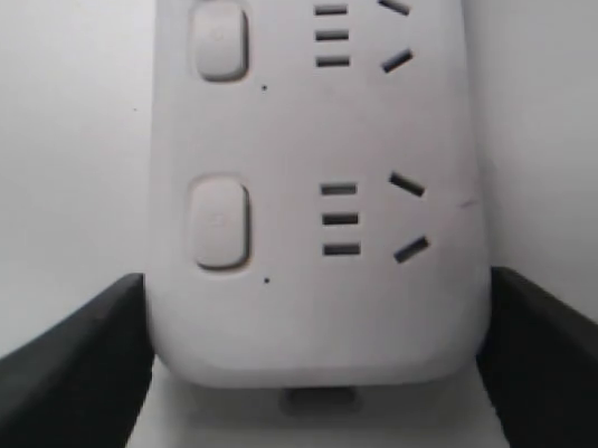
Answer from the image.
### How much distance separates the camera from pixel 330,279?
~110 millimetres

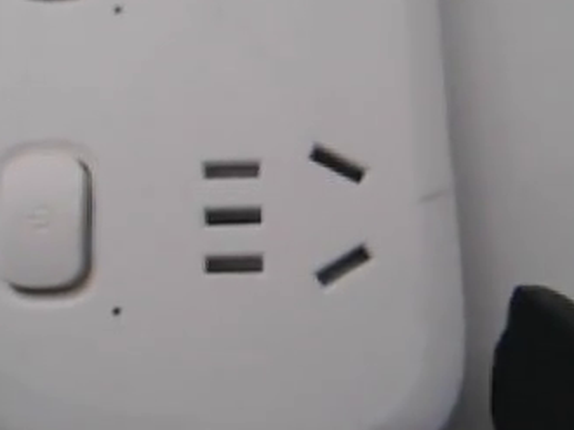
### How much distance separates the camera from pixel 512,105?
~150 millimetres

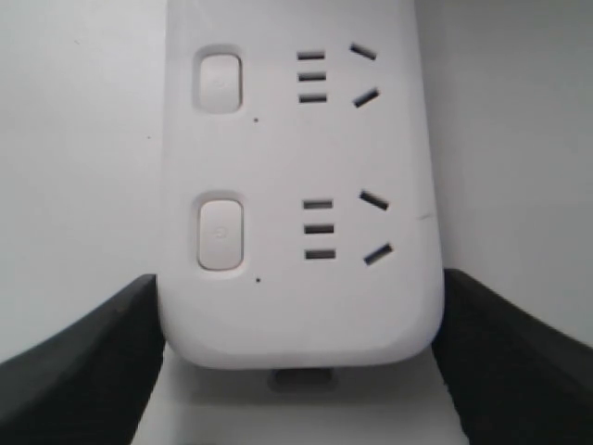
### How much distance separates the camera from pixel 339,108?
~121 millimetres

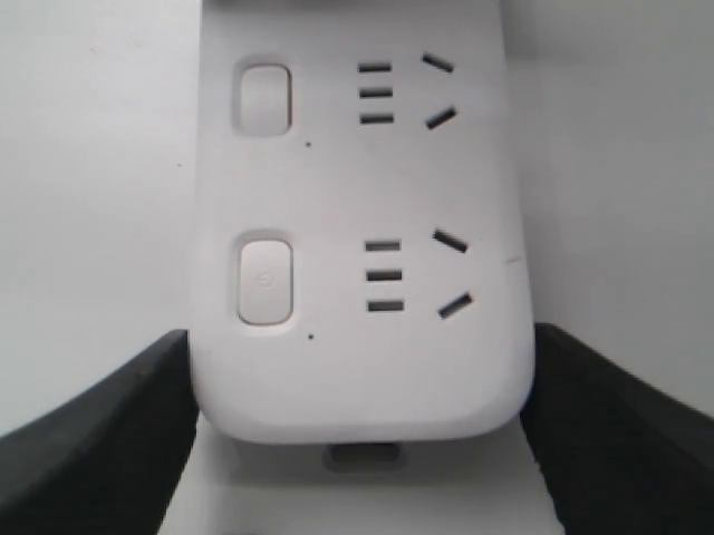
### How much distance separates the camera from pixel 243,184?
~120 millimetres

